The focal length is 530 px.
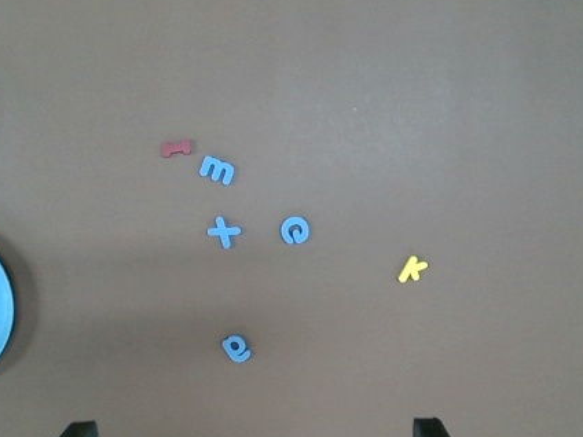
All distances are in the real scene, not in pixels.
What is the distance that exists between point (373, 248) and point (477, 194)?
13.5 centimetres

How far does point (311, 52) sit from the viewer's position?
60.1cm

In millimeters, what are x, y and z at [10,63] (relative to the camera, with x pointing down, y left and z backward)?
(-174, 316, -601)

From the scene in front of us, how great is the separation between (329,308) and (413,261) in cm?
11.1

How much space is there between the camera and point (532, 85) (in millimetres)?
604

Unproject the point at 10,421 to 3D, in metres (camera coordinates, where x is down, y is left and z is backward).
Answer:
(0.245, 0.339, -0.630)

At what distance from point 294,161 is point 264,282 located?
144 millimetres

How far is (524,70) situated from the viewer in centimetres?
60.3

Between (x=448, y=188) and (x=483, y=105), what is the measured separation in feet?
0.334

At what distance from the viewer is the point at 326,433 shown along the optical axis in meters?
0.633

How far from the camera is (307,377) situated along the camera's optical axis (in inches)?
24.70

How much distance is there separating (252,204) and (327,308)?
0.493ft

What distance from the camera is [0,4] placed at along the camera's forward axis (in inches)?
23.46

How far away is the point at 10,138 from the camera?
23.88 inches

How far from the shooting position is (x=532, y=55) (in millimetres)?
602

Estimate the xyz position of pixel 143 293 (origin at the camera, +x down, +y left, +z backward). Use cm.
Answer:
(8.8, 17.2, -61.9)

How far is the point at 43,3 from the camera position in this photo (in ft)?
1.955

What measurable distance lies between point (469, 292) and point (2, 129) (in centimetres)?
57.0
